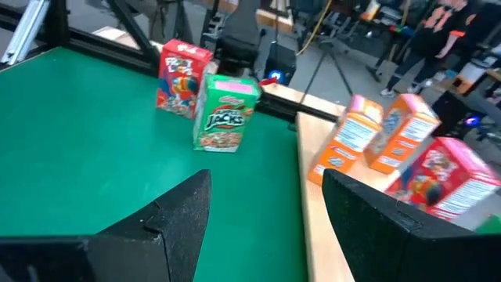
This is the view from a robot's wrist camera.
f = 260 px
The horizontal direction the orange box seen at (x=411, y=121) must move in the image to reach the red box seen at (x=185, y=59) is left.
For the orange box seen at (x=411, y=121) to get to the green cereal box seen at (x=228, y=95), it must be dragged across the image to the left.
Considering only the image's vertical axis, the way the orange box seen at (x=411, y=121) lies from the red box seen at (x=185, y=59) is down.
